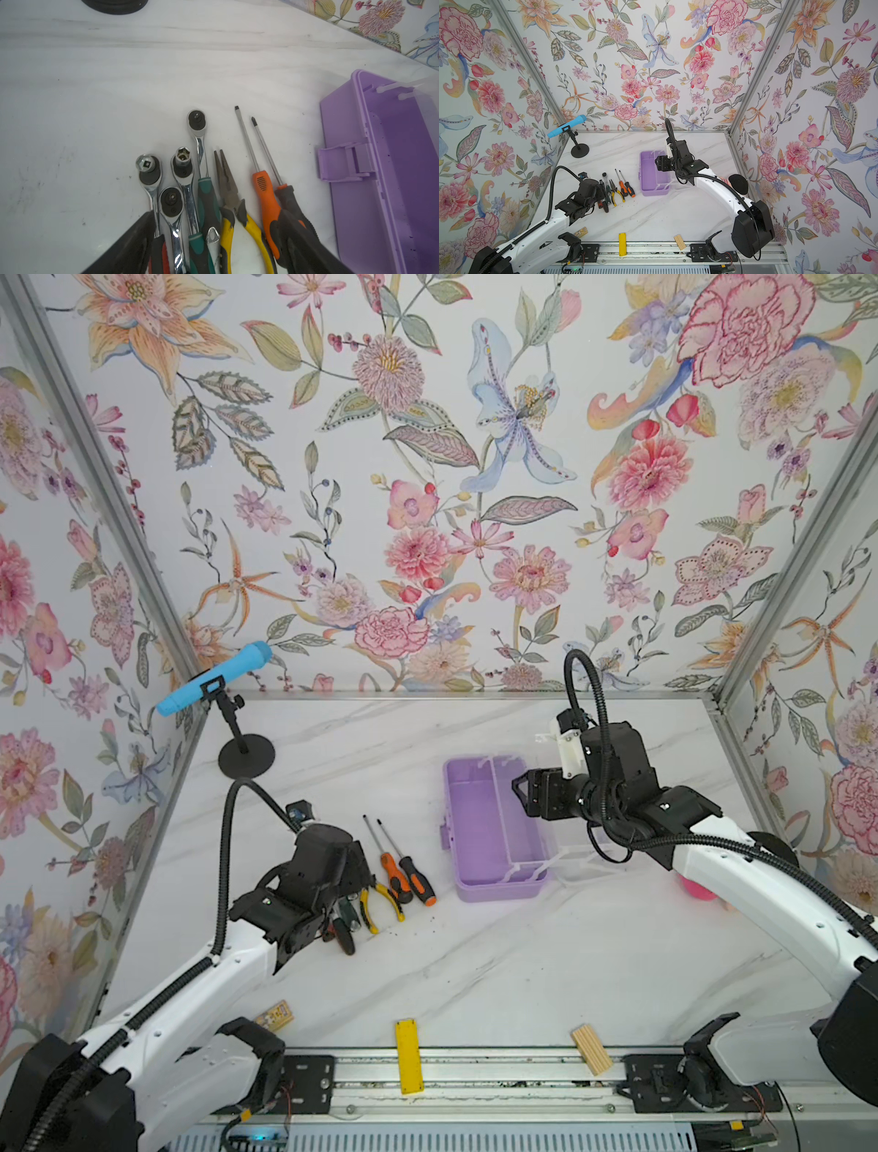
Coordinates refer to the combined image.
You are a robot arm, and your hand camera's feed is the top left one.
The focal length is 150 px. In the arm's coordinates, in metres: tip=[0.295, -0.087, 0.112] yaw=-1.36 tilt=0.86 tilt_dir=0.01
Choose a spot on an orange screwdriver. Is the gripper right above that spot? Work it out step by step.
Orange screwdriver: at (263, 194)
Spot straight below the gripper: (198, 210)
Gap right in the image ≈ 0.079 m
Gap up in the image ≈ 0.016 m
Image right, in the arm's axes = (cos(yaw), sin(yaw)) = (cos(-1.36), sin(-1.36)) = (0.209, -0.978)
Image up, in the arm's axes = (-sin(yaw), cos(yaw)) = (0.978, 0.209)
Move = gap right × image right + gap up × image up = 0.079 × (0.209, -0.978) + 0.016 × (0.978, 0.209) = (0.032, -0.074) m
New position = tip + move = (0.295, -0.087) + (0.032, -0.074) = (0.327, -0.161) m
Length of the move = √(0.032² + (-0.074)²) = 0.081 m
Lined up (within 0.02 m)? 0.081 ≥ 0.02, so no
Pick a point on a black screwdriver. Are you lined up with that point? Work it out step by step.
Black screwdriver: at (287, 198)
Spot straight below the gripper: (198, 210)
Gap right in the image ≈ 0.112 m
Gap up in the image ≈ 0.010 m
Image right, in the arm's axes = (cos(yaw), sin(yaw)) = (cos(-1.36), sin(-1.36)) = (0.209, -0.978)
Image up, in the arm's axes = (-sin(yaw), cos(yaw)) = (0.978, 0.209)
Move = gap right × image right + gap up × image up = 0.112 × (0.209, -0.978) + 0.010 × (0.978, 0.209) = (0.033, -0.107) m
New position = tip + move = (0.295, -0.087) + (0.033, -0.107) = (0.328, -0.194) m
Length of the move = √(0.033² + (-0.107)²) = 0.112 m
Lined up (within 0.02 m)? 0.112 ≥ 0.02, so no
